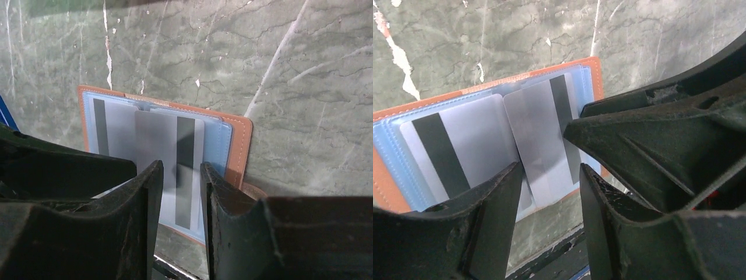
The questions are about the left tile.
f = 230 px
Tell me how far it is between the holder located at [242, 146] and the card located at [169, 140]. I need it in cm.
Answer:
~5.3 centimetres
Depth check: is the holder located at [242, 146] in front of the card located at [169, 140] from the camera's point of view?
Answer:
yes
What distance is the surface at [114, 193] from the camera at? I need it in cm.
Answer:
~9.5 centimetres
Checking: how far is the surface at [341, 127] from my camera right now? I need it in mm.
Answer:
~108 millimetres
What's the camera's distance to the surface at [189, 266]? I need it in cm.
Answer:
~19.8 centimetres
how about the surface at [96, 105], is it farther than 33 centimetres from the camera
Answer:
no
